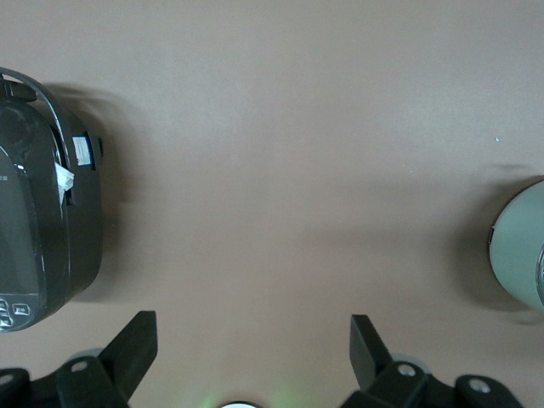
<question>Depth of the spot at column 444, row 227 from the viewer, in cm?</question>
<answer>approximately 61.9 cm</answer>
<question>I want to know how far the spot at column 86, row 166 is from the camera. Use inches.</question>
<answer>approximately 20.5 in</answer>
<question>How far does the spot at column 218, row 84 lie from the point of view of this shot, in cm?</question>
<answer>approximately 57.9 cm</answer>
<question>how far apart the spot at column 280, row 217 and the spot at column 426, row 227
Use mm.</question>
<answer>approximately 277 mm</answer>
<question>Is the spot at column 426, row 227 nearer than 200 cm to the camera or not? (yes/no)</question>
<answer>yes</answer>
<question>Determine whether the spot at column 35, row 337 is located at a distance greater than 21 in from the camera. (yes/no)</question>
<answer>yes</answer>
